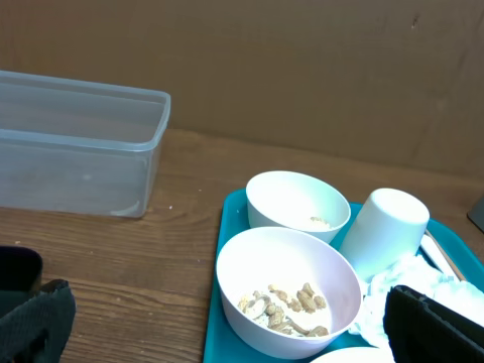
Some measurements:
Straight-line range from the fingertips to the white napkin located at (457, 293): 11.0 inches.
